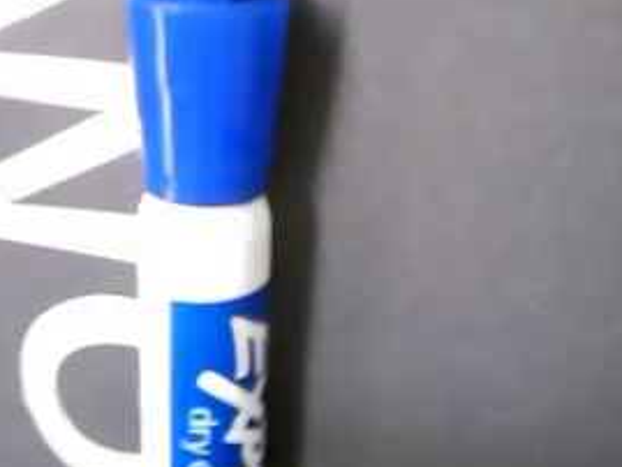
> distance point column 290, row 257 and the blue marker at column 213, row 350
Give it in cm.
~2cm
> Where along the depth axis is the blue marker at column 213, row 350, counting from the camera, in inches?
~4in
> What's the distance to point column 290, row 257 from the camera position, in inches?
~4in
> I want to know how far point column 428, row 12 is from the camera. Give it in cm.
~10cm
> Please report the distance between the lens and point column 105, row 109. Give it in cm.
~11cm
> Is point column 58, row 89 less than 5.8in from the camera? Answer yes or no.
Yes
